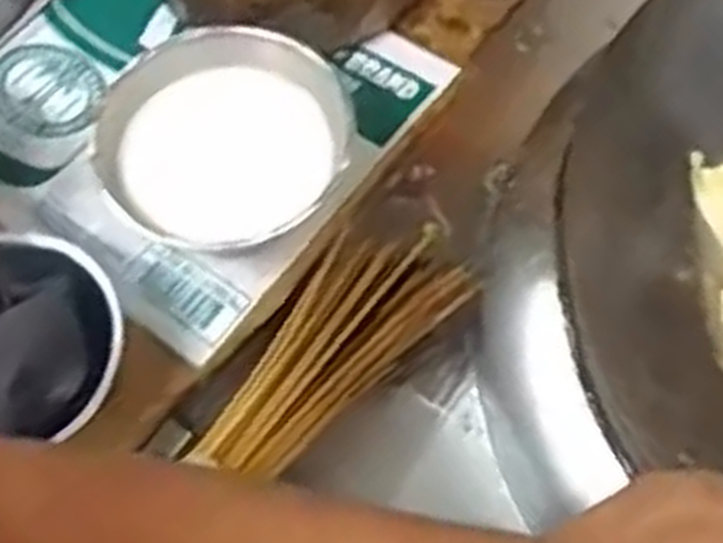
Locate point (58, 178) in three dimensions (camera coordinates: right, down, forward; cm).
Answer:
(-21.6, -6.6, 77.9)

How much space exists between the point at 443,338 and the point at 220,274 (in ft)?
0.519

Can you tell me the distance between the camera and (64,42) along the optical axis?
0.849 metres

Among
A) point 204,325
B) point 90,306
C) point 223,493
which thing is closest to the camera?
point 223,493

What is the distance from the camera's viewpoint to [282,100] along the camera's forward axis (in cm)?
73.1

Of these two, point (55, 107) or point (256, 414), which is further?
point (55, 107)

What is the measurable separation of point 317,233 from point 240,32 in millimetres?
146

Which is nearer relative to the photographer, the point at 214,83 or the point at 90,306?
the point at 90,306

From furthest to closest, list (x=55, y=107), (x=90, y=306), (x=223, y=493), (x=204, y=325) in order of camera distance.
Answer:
(x=55, y=107) > (x=204, y=325) > (x=90, y=306) > (x=223, y=493)

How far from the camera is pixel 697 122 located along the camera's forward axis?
0.669 metres

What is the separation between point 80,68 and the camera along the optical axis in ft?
2.704

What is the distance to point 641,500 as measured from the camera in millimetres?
459

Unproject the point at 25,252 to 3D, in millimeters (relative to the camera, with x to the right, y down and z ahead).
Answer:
(-215, -12, 698)

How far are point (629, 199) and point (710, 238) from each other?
0.051 metres

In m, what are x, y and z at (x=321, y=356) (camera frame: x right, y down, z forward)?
(-0.025, 0.054, 0.706)

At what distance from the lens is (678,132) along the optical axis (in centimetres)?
66.6

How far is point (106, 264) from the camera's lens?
2.452 feet

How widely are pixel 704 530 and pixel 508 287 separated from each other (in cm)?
30.1

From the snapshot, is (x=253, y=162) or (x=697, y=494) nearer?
(x=697, y=494)

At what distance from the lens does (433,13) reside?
84.4cm

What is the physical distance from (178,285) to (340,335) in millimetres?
115

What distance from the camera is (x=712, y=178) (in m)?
0.666

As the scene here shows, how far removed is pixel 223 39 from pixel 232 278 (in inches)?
6.40
